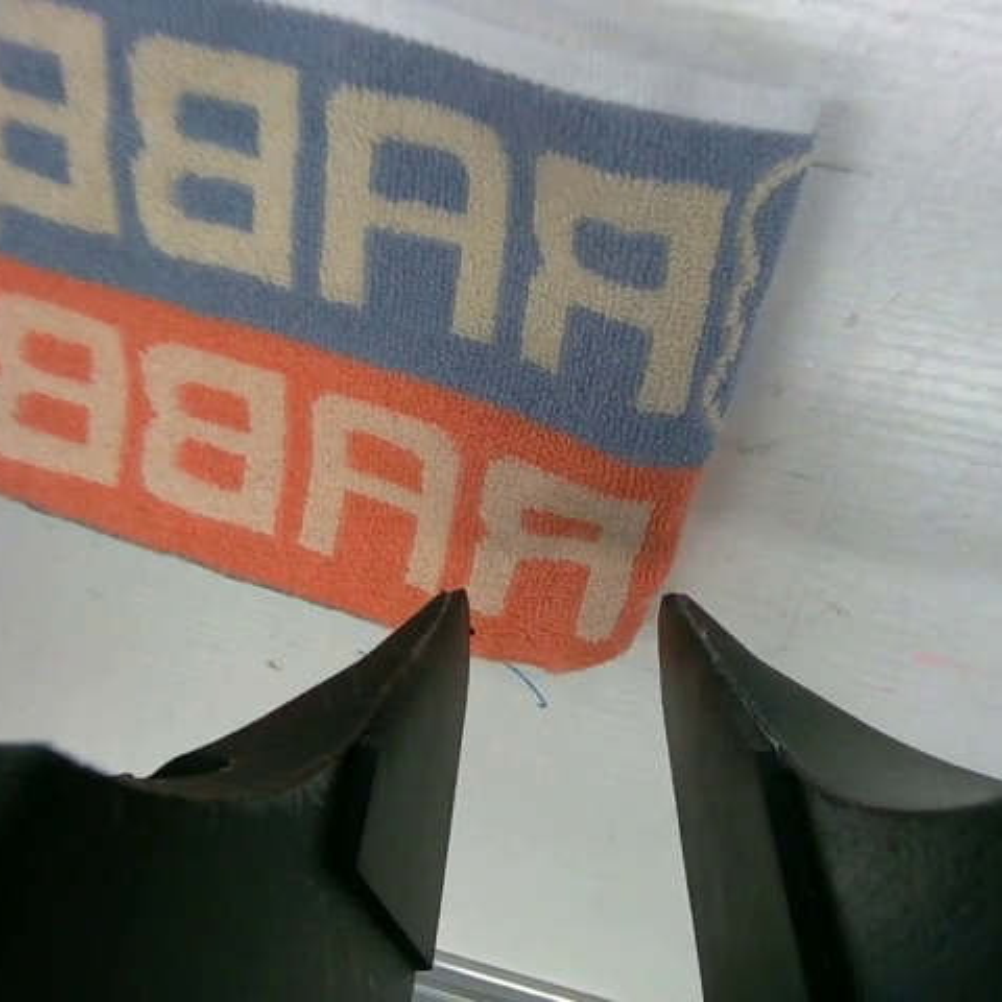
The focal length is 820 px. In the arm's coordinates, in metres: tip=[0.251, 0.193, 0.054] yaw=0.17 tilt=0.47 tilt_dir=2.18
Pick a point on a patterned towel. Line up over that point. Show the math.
Patterned towel: pixel (351, 314)
Where the gripper would land: (588, 549)
Offset right in the image: about -0.048 m
Offset up in the image: about 0.046 m
Image right, in the arm's axes = (cos(yaw), sin(yaw)) = (cos(0.17), sin(0.17)) = (0.986, 0.169)
Image up, in the arm's axes = (-sin(yaw), cos(yaw)) = (-0.169, 0.986)
Move = offset right * image right + offset up * image up = -0.048 * (0.986, 0.169) + 0.046 * (-0.169, 0.986) = (-0.055, 0.037) m
Goal = tip + move = (0.251, 0.193) + (-0.055, 0.037) = (0.196, 0.230) m
Distance to move = sqrt((-0.055)^2 + 0.037^2) = 0.066 m
Lined up already (within 0.02 m)? 0.066 >= 0.02, so no
